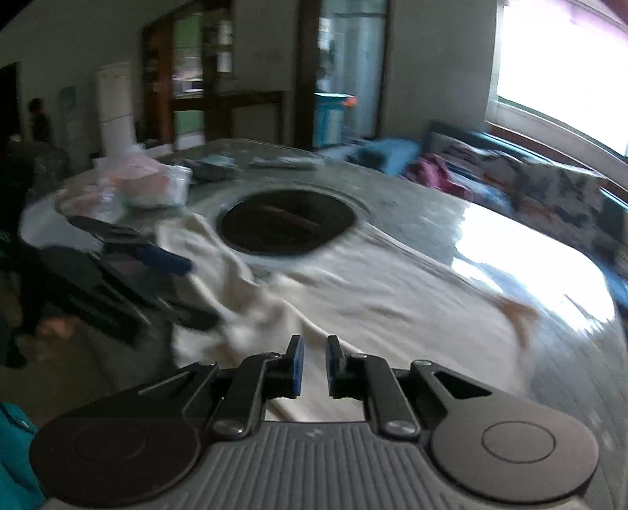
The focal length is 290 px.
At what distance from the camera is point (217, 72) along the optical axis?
271.5 centimetres

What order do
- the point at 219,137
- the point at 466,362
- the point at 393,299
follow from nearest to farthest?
the point at 466,362 → the point at 393,299 → the point at 219,137

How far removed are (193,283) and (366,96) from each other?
4.52m

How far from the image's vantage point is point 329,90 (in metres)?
3.64

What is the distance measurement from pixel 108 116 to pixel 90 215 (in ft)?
13.38

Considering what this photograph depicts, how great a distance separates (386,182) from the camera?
0.62 m

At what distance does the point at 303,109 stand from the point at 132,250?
265.6cm

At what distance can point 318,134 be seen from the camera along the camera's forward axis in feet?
10.02

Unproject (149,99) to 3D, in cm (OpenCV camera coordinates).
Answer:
(-266.2, -278.6, 352.0)

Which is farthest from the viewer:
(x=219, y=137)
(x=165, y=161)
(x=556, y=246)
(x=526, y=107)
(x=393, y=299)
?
(x=219, y=137)

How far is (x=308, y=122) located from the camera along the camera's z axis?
250.8cm

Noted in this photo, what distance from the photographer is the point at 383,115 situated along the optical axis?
192.8 centimetres

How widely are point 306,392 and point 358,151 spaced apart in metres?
1.36

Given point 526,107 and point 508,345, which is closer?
point 508,345

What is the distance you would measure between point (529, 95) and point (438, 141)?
51.65 inches

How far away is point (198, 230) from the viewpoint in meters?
0.40

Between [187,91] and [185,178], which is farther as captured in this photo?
[187,91]

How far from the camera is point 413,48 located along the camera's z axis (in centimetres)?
151.4

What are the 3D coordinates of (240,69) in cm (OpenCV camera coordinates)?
(-75.5, -206.4, 236.5)

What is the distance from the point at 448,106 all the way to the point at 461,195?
0.84 meters

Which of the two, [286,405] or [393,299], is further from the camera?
[393,299]

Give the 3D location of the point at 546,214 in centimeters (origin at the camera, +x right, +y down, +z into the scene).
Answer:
(139.5, -35.3, 131.3)

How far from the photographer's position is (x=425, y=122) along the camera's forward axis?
5.799 ft
